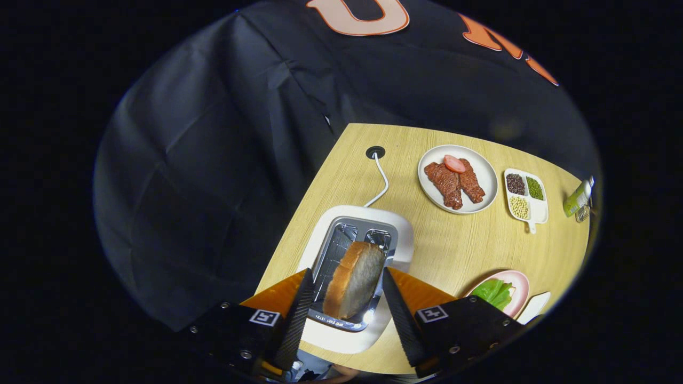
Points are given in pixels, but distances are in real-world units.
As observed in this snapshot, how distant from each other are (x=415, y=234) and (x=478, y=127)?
19.91 inches

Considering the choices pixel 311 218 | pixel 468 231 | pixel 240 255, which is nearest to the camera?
pixel 468 231

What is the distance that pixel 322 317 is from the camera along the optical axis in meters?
0.154

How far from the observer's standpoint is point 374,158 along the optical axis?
47.7 centimetres

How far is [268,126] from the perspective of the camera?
0.651 m

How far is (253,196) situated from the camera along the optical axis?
2.304 ft

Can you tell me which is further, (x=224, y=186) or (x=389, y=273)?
(x=224, y=186)

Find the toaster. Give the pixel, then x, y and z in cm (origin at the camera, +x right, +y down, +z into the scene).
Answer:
(373, 224), at (3.1, 3.3, 19.5)

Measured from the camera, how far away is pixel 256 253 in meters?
0.735

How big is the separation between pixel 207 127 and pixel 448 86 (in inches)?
33.33

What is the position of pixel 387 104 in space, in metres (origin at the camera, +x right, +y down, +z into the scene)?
(0.166, -0.446, 0.607)

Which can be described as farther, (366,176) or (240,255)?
(240,255)

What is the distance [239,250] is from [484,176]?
94.0 centimetres

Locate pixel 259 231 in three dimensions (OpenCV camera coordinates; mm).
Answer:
(-415, 180, 750)

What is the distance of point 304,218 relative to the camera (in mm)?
450

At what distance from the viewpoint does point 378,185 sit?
43.1 centimetres

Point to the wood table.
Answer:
[453,245]

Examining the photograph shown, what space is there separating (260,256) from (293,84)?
93.4 cm

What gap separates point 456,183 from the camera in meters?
0.331
